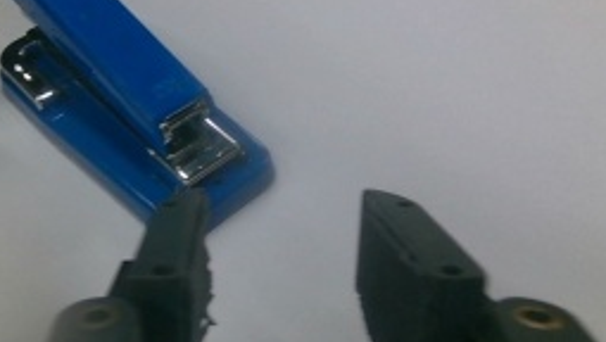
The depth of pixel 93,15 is 0.174 m.
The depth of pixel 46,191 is 0.182 m.
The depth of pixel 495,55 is 0.245 m.
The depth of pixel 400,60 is 0.241 m.
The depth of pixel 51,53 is 0.201 m.
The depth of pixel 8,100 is 0.216 m.
